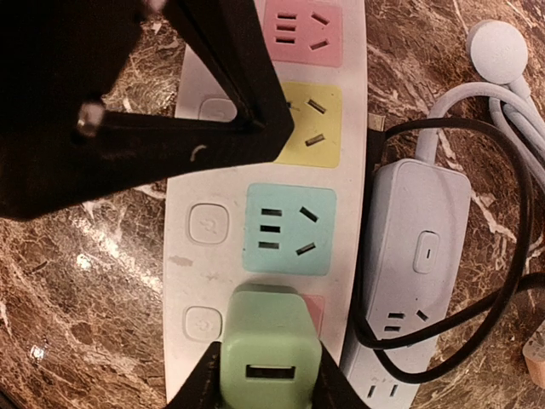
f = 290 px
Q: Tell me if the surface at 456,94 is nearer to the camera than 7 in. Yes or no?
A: yes
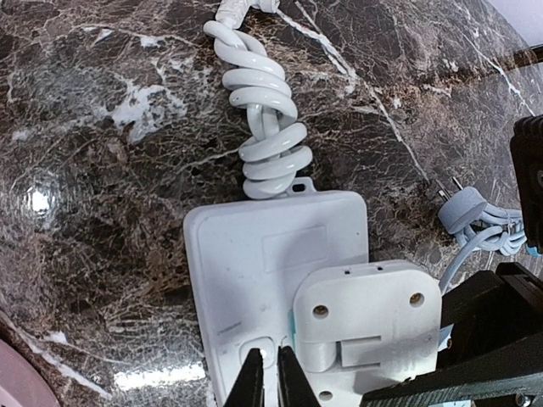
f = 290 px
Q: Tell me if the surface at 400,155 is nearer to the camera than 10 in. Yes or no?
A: yes
